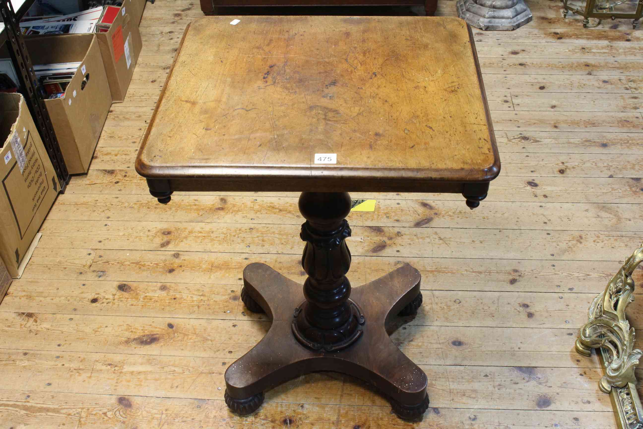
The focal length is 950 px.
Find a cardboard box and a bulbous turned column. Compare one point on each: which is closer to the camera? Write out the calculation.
Cardboard box: at (78, 95), depth ~ 281.9 cm
Bulbous turned column: at (327, 274), depth ~ 214.4 cm
Comparison: 214.4 < 281.9
Answer: bulbous turned column
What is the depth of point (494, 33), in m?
3.602
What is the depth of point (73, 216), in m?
2.738
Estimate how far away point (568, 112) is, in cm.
312.5
